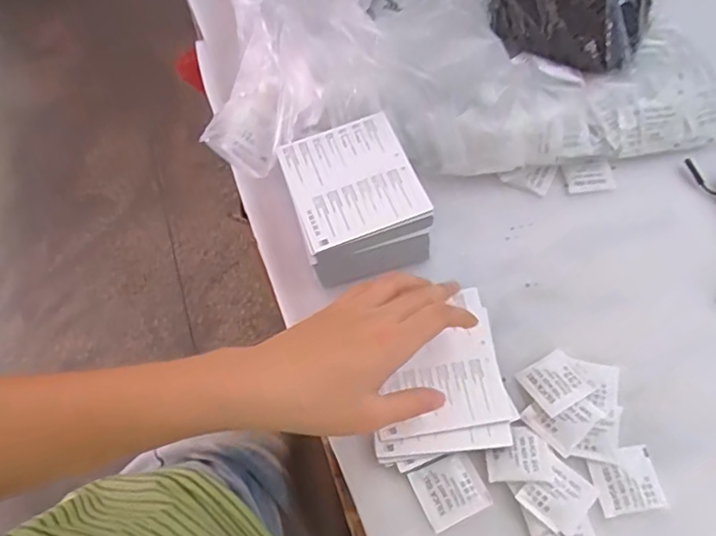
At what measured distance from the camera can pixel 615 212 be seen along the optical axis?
47.5 centimetres

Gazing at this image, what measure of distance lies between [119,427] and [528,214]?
13.31 inches

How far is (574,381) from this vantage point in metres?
0.405

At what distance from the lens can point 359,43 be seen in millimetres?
440

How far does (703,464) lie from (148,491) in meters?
0.381

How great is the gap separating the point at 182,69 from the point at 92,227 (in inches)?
22.01

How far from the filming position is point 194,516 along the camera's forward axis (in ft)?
1.342

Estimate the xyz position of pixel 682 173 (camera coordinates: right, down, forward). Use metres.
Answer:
(0.269, -0.078, 0.486)

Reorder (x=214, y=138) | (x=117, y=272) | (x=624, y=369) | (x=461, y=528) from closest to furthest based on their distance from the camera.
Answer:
(x=461, y=528) → (x=624, y=369) → (x=214, y=138) → (x=117, y=272)

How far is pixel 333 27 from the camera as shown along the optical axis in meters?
0.464

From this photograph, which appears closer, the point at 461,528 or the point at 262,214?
the point at 461,528

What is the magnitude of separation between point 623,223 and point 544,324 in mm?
110

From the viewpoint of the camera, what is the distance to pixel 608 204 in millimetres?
478

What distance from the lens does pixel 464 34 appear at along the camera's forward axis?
1.471ft

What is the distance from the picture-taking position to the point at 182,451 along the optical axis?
472 millimetres

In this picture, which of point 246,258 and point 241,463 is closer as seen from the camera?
point 241,463

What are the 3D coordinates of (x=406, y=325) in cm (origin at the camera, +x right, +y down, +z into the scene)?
(2.9, 3.4, 35.1)

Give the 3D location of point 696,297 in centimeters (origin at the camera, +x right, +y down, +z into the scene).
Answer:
(25.4, 2.2, 43.9)

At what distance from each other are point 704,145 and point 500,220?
187mm

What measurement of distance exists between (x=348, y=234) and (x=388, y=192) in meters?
0.046

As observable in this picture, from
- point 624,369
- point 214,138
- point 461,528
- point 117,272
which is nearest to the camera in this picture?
point 461,528

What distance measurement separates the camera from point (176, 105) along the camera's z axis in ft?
5.005

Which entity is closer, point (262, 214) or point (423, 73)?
point (423, 73)
